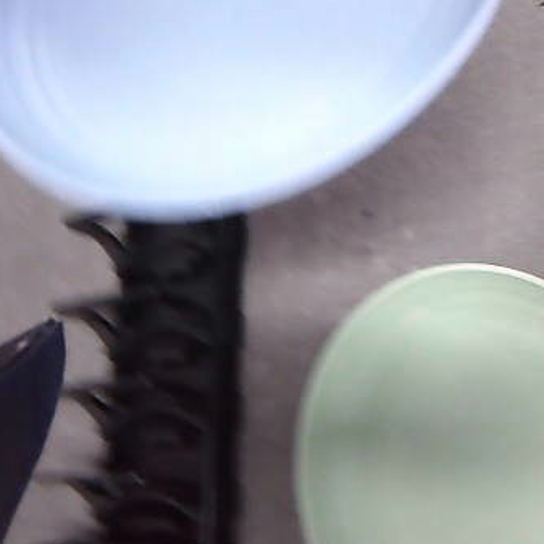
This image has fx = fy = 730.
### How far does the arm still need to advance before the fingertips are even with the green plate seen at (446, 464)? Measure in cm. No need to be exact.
20cm in the pointing direction.

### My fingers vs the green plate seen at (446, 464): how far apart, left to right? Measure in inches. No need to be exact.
3in to the right.

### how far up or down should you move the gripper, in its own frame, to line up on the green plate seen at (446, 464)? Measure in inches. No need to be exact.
Move the gripper 8in down.

